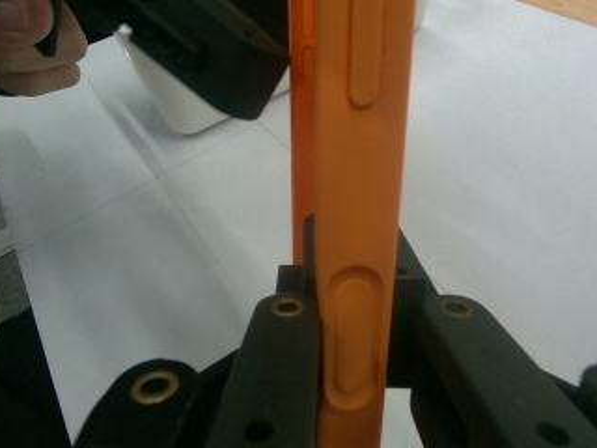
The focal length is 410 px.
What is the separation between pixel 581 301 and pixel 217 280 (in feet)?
0.664

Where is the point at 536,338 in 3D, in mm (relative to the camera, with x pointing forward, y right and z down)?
(201, 121, 58)

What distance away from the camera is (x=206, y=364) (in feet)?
0.713

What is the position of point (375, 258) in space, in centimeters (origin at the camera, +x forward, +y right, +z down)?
(6.7, 1.3, 0.6)

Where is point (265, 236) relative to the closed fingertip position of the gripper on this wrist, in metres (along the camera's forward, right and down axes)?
(0.151, -0.033, 0.001)

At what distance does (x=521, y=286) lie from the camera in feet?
0.719

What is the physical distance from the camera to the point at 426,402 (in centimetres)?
7.5

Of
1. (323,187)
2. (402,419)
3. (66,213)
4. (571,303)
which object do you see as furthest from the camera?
(66,213)

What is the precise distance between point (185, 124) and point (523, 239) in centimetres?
25.3

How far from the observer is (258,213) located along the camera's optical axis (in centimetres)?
27.5

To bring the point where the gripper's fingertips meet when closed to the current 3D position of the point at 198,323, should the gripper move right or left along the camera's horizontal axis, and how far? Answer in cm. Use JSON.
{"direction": "left", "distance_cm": 6.8}

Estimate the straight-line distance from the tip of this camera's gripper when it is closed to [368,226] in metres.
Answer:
0.047

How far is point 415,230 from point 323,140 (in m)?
0.203

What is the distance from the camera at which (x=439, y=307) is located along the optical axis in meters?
0.076

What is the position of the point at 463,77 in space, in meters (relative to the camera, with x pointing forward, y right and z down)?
(0.337, 0.139, -0.124)

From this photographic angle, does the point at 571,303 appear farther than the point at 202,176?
No

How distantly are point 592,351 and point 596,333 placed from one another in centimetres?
1.1

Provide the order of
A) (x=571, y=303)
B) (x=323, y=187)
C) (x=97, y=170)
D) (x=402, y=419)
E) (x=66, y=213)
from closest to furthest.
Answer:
1. (x=323, y=187)
2. (x=402, y=419)
3. (x=571, y=303)
4. (x=66, y=213)
5. (x=97, y=170)

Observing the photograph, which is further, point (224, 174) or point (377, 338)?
point (224, 174)

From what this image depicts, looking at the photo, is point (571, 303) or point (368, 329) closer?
point (368, 329)

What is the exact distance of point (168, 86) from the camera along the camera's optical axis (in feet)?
0.972

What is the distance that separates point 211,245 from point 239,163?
0.245 ft

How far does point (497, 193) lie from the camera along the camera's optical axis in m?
0.260

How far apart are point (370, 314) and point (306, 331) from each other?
1.2cm

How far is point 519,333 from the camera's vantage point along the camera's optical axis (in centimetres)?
20.4

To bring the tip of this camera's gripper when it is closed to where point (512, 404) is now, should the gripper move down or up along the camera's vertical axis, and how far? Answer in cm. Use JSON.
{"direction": "down", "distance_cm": 1.7}

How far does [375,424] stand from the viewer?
0.252 feet
